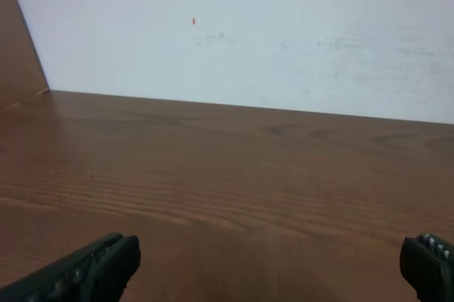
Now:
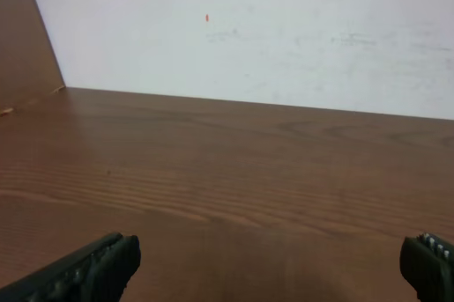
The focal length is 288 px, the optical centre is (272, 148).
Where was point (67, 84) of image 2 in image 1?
[51, 87]
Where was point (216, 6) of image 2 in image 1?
[202, 10]
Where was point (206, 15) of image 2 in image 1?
[193, 18]
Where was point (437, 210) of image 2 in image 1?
[420, 212]
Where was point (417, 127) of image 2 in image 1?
[402, 130]
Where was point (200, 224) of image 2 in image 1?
[184, 227]
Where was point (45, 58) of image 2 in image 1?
[27, 60]
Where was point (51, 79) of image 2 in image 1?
[34, 82]
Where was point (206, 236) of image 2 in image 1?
[190, 240]
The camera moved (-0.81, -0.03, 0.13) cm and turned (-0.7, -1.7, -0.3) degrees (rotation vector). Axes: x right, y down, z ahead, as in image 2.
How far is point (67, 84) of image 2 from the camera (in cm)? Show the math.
In image 1: (51, 87)
Lens distortion: small
With the camera's turn undone = (51, 87) rotated by (0.7, 1.7, 0.3) degrees = (64, 84)
Shift in x = 64 - 67 = -3 px, too small to triangulate
Depth ≈ 65.6 cm
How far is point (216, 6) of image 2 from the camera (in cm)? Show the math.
In image 1: (202, 10)
Lens distortion: small
With the camera's turn undone = (202, 10) rotated by (0.7, 1.7, 0.3) degrees = (211, 6)
Shift in x = 211 - 216 = -5 px, too small to triangulate
Depth ≈ 53.5 cm
